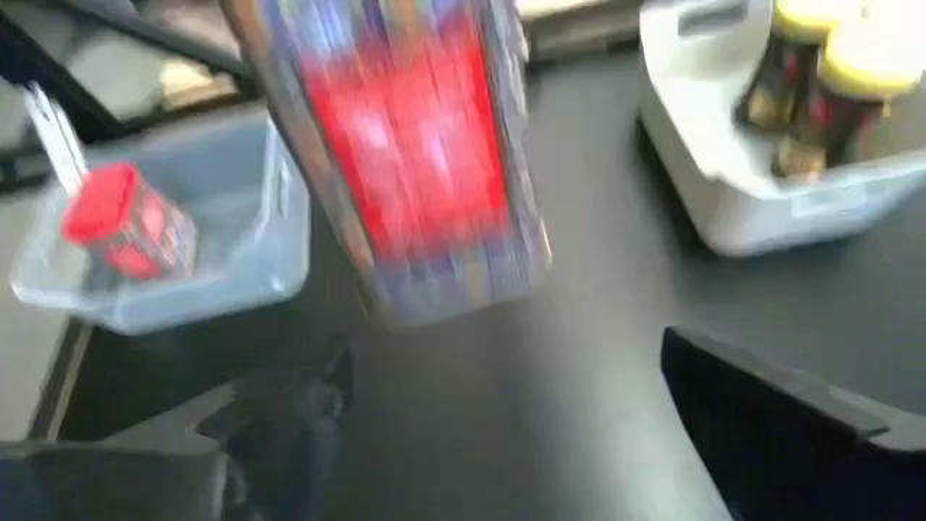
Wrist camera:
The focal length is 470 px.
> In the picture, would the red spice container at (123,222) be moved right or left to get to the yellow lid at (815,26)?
right
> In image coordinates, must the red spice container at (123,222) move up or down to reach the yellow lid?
up
